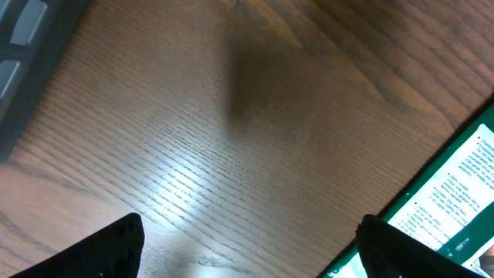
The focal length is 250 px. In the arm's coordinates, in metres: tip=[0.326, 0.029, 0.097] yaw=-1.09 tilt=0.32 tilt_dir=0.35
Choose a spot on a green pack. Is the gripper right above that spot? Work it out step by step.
Green pack: pixel (455, 201)
Where the gripper would land: (241, 163)
Gap right in the picture ≈ 0.169 m
Gap up in the picture ≈ -0.027 m
Picture right, in the arm's axes = (cos(yaw), sin(yaw)) = (cos(-1.09), sin(-1.09)) = (0.462, -0.887)
Picture up, in the arm's axes = (-sin(yaw), cos(yaw)) = (0.887, 0.462)
Move = gap right × picture right + gap up × picture up = 0.169 × (0.462, -0.887) + (-0.027) × (0.887, 0.462) = (0.054, -0.162) m
Target = tip + move = (0.326, 0.029) + (0.054, -0.162) = (0.380, -0.133) m
Length of the move = √(0.054² + (-0.162)²) = 0.171 m
Lined up (within 0.02 m)? 0.171 ≥ 0.02, so no
